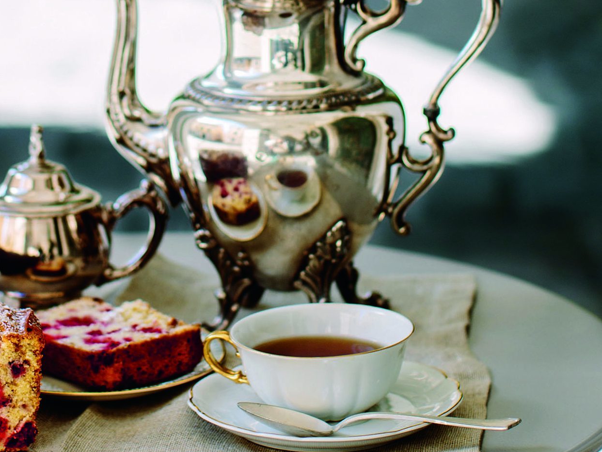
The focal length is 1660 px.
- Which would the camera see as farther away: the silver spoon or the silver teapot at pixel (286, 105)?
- The silver teapot
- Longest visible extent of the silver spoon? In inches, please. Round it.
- 6 inches
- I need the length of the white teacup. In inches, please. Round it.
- 4 inches
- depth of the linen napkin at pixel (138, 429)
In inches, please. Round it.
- 35 inches
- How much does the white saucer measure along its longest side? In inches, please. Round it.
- 5 inches
